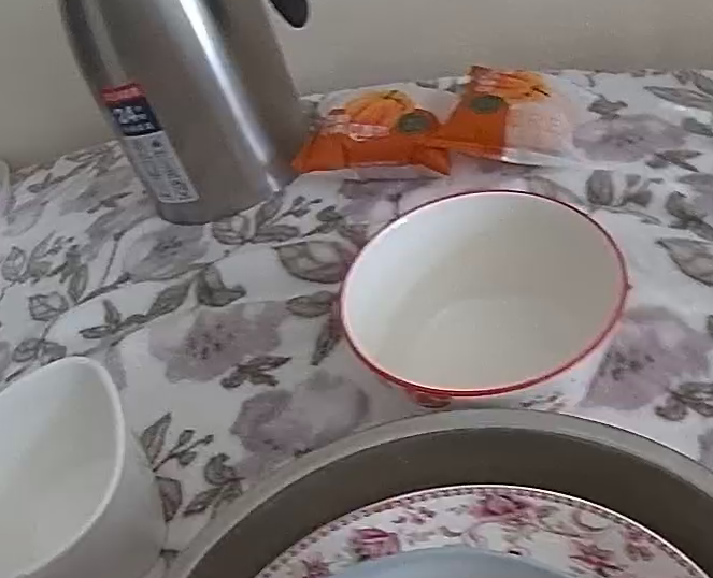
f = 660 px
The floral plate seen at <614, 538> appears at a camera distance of 0.179m.
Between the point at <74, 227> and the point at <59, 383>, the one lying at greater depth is the point at <74, 227>.
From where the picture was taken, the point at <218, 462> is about 0.307m away.
